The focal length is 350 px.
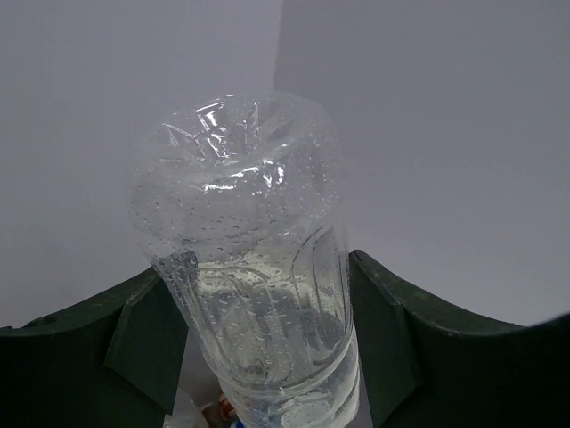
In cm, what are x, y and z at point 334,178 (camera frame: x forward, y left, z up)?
(42.5, -5.7, 4.9)

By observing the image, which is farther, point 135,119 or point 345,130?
point 345,130

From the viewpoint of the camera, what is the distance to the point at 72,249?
0.356 m

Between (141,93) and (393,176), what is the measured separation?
1.068 feet

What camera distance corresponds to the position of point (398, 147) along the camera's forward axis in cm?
45.1

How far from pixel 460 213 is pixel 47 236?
46.7cm

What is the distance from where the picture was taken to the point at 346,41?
419 millimetres

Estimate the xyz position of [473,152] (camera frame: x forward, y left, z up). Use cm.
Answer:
(40.2, -21.6, 7.8)

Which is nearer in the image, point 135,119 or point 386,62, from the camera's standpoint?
point 135,119

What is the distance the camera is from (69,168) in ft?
1.009

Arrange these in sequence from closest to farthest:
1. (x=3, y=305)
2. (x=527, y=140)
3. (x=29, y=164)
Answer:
(x=29, y=164) → (x=3, y=305) → (x=527, y=140)

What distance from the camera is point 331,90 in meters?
0.463

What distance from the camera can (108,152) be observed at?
332mm

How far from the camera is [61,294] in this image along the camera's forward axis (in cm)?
37.5

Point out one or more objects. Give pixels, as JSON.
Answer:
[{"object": "clear crinkled bottle", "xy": [240, 205]}]

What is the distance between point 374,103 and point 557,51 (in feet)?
0.605

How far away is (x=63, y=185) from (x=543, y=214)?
50.2 centimetres

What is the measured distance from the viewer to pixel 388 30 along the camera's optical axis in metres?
0.387
